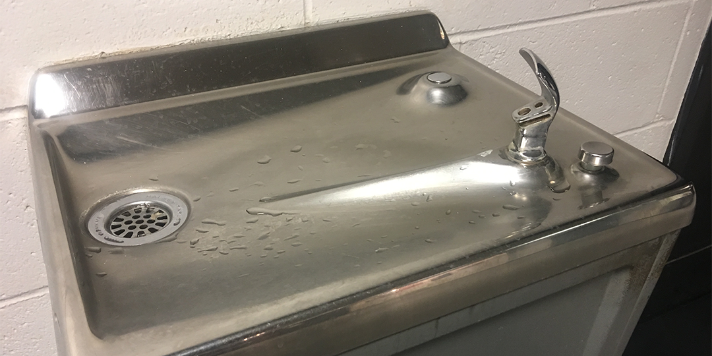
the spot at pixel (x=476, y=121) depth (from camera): 67 cm.
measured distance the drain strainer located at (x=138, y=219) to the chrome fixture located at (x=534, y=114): 31 cm.
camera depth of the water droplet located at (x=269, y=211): 55 cm.
